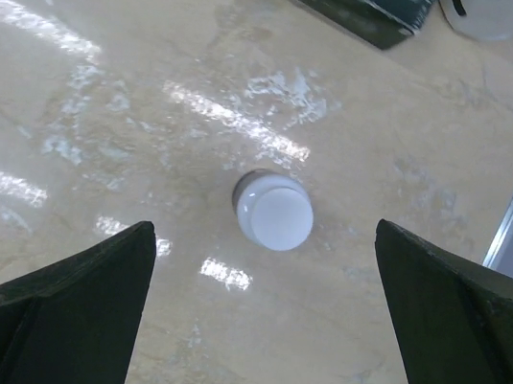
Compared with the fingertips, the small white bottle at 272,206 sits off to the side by 4 millimetres right.
